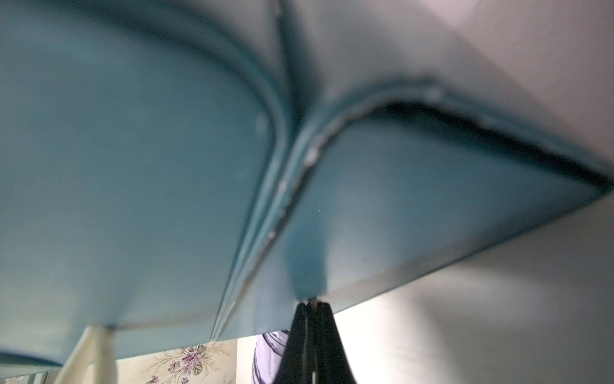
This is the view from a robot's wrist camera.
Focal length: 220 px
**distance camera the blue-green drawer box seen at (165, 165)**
3.9 cm

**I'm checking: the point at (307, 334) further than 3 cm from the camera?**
Yes

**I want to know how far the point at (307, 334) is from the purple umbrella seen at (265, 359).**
15.4 cm

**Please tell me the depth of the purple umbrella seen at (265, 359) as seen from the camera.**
19.1 cm

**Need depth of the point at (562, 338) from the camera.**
6.3 cm

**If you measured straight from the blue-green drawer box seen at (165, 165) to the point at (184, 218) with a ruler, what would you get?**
1.2 cm

